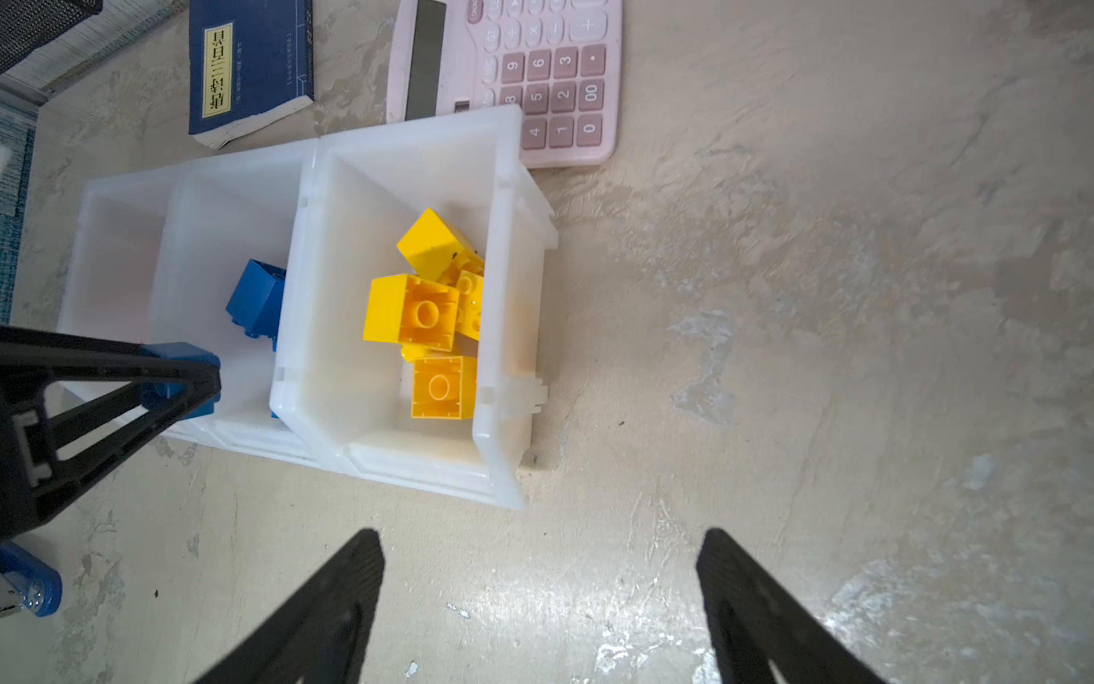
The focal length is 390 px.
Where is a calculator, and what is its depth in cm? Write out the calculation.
Pixel: (533, 55)
Opposite edges: (388, 83), (619, 83)
Size in the image = 619 − 388 = 231 px
Physical size ≈ 14.7 cm
Depth = focal length × physical size / size in the image = 390 × 14.7 / 231 = 24.8 cm
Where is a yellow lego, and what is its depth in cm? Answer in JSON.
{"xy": [442, 395], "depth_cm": 21.2}
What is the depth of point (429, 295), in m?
0.20
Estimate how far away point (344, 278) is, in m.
0.22
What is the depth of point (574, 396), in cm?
23.0
